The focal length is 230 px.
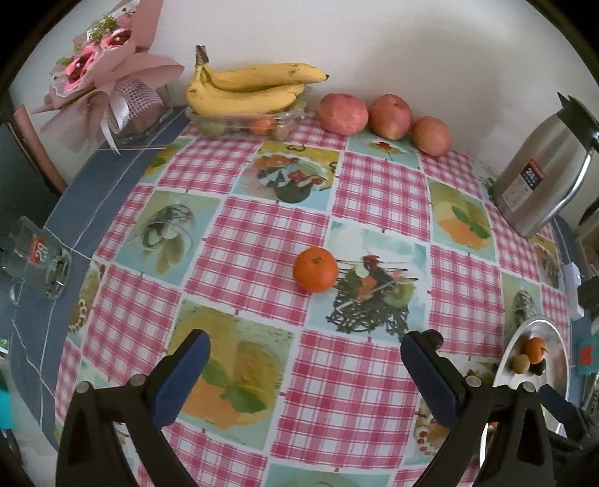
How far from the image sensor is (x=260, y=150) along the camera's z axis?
0.291 m

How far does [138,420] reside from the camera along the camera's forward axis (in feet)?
0.140

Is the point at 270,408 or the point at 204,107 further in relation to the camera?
the point at 204,107

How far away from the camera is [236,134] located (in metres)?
0.310

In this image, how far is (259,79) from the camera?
252 mm

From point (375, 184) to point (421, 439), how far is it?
29.2cm

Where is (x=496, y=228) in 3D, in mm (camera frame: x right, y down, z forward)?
(292, -53, 255)

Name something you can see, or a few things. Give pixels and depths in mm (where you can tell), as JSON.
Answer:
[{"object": "glass", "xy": [36, 259]}, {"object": "loose orange", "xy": [315, 269], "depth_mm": 187}, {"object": "pink bouquet", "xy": [101, 79]}]

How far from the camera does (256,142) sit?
30.1 centimetres

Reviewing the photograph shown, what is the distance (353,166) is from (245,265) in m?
0.190

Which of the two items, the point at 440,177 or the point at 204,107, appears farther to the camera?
the point at 440,177

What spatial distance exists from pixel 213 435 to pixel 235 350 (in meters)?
0.085

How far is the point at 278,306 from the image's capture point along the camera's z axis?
0.203 meters

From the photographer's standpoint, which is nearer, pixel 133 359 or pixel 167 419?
pixel 167 419

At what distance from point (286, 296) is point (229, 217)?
110 millimetres

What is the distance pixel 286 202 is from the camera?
251mm

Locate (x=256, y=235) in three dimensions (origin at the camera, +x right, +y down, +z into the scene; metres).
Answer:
(-0.048, -0.029, 0.233)

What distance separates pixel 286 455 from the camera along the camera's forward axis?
0.474 ft
